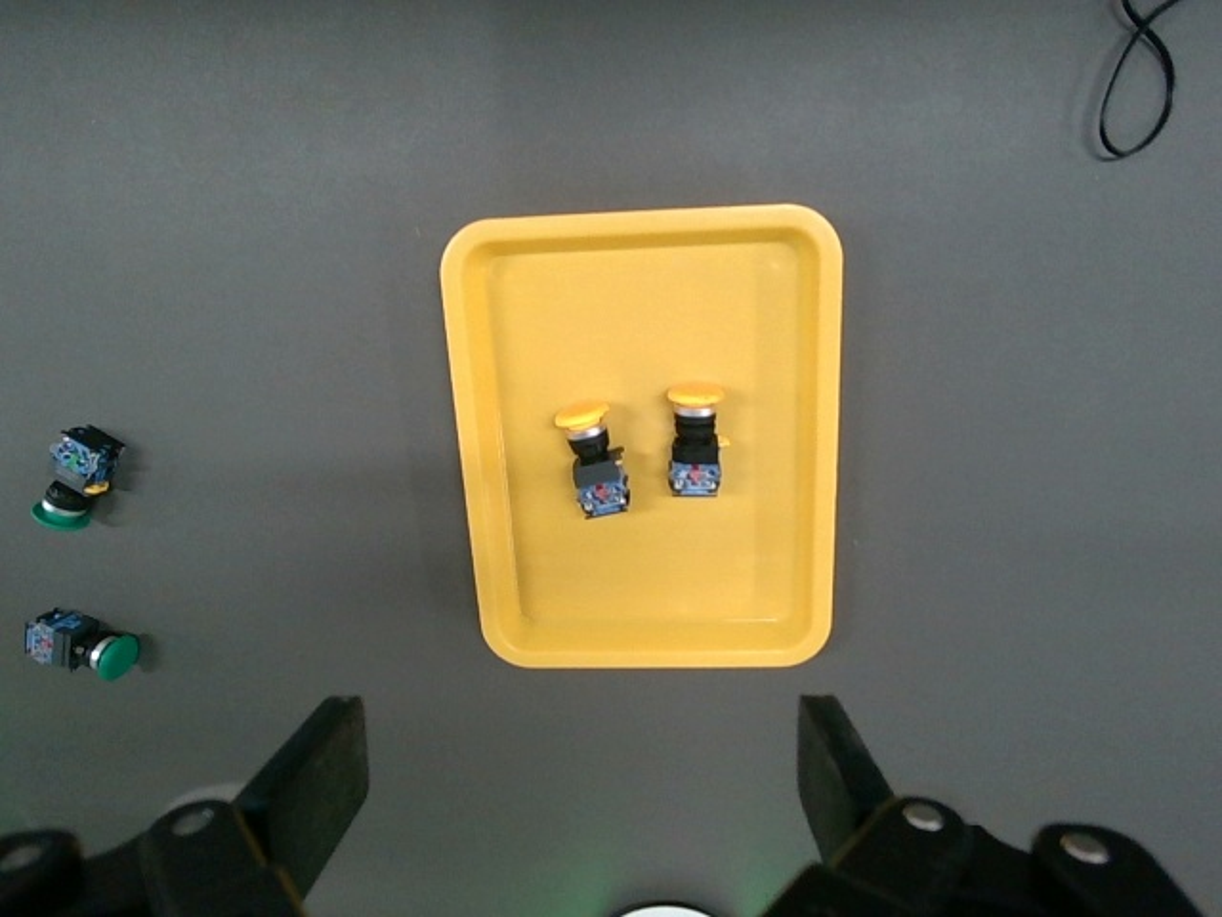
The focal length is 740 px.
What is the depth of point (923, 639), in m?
0.574
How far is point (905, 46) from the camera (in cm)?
46.0
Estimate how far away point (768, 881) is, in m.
0.652
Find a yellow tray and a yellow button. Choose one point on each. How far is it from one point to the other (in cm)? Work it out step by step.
Yellow tray: pixel (604, 306), depth ≈ 52.1 cm
Yellow button: pixel (583, 415), depth ≈ 51.0 cm
Difference across the image ≈ 7.9 cm
Depth difference = 52.1 − 51.0 = 1.1 cm
Straight-line distance = √(difference across the image² + depth difference²) = √(7.9² + 1.1²) = 8.0 cm
